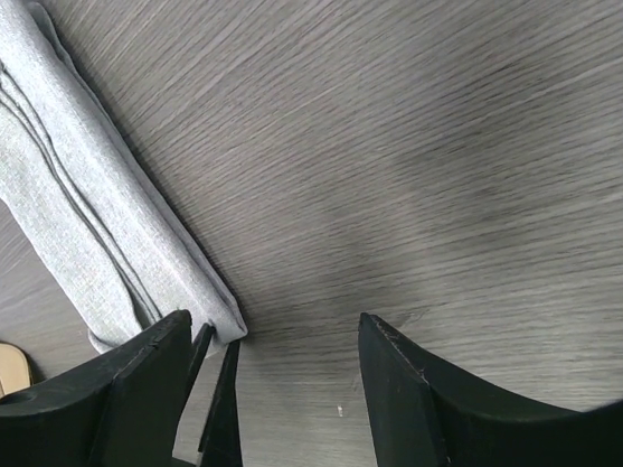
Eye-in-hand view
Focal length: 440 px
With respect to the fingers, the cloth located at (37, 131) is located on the left.
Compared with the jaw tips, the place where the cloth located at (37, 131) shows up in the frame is higher.
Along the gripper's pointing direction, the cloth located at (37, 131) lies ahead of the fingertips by 194 mm.
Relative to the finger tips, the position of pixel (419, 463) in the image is lower.
